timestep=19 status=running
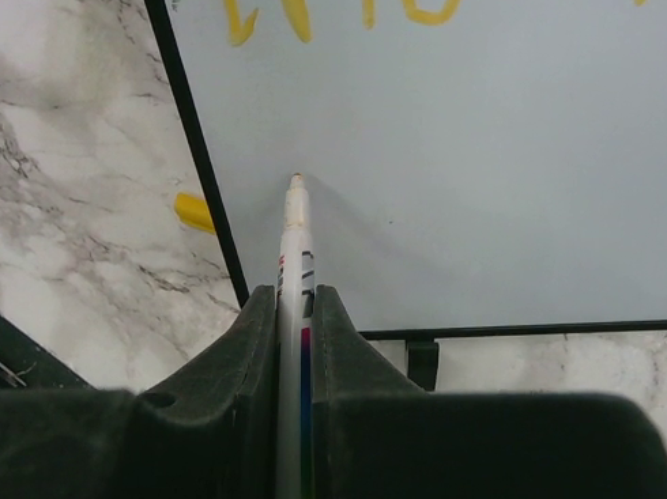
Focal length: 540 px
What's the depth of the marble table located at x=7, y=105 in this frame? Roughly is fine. The marble table located at x=7, y=105 sits about 11 in away.
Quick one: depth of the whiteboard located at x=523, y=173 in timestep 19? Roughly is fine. Roughly 7 in from the viewpoint.
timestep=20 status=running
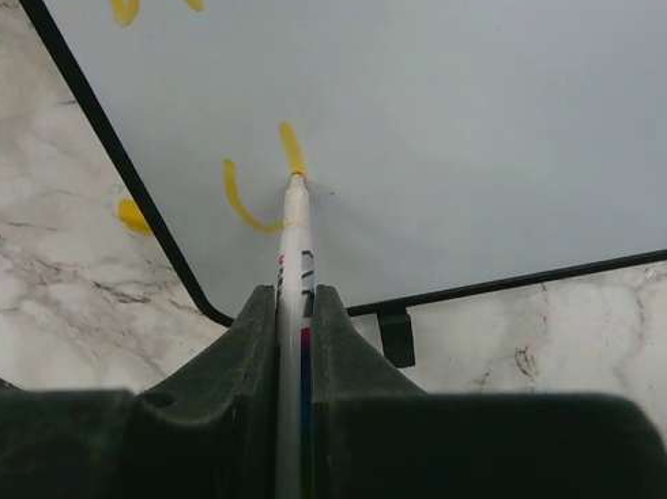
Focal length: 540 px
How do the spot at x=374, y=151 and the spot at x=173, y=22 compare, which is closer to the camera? Looks like the spot at x=173, y=22.
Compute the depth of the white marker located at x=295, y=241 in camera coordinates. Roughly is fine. 6 in or so.
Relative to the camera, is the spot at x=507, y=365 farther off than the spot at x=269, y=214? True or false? true
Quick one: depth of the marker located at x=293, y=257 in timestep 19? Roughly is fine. The camera is 6 in from the marker located at x=293, y=257 in timestep 19.
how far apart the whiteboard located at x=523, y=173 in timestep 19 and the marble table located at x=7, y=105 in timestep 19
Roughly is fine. Close to 11 in.
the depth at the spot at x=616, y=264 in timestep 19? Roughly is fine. The camera is 8 in from the spot at x=616, y=264 in timestep 19.
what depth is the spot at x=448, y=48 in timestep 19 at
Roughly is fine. About 6 in.
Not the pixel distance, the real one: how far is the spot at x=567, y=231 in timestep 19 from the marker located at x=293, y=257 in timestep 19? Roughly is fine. Just about 4 in.
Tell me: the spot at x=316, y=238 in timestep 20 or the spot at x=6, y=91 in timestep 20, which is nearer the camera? The spot at x=316, y=238 in timestep 20, it seems.
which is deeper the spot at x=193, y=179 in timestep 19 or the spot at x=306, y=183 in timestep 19 The spot at x=193, y=179 in timestep 19 lies farther out.
